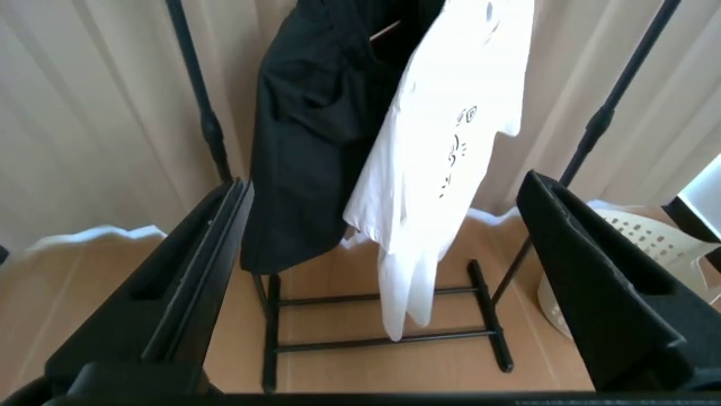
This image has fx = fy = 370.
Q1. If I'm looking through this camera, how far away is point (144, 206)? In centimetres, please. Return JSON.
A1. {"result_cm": 119.3}

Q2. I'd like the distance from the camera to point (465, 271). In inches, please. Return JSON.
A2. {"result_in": 53.0}

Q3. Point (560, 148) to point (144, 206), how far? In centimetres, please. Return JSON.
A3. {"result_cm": 137.1}

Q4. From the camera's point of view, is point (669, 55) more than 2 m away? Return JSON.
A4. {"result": false}

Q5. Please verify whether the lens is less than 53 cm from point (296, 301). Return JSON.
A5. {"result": false}

